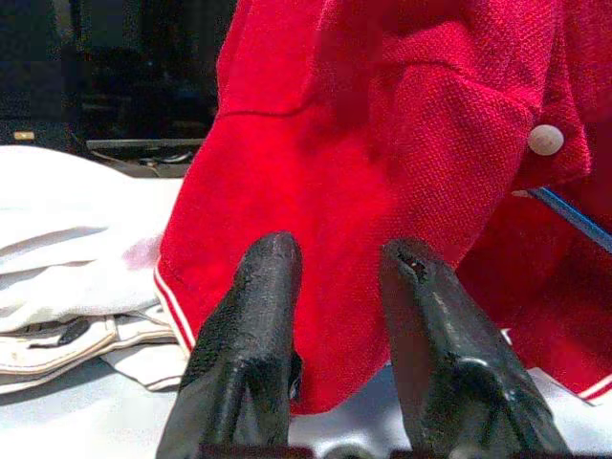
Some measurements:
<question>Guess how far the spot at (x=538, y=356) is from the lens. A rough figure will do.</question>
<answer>Roughly 0.22 m.</answer>
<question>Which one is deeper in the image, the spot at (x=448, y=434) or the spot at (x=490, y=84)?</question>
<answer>The spot at (x=490, y=84) is further.</answer>
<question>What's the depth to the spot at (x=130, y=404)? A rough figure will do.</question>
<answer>Estimated at 0.19 m.</answer>
